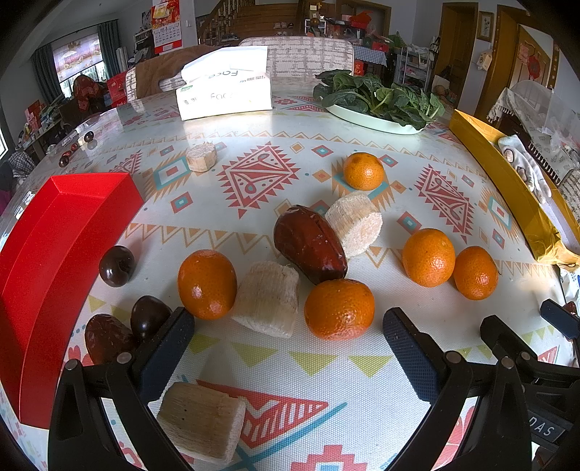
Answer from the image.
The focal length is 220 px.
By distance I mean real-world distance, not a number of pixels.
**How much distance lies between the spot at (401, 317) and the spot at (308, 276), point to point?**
roughly 5.0 centimetres

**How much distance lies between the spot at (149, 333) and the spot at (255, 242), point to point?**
roughly 8.3 centimetres

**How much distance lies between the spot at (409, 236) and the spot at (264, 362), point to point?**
roughly 12.5 centimetres

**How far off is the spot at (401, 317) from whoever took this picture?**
Estimated at 8.9 centimetres.

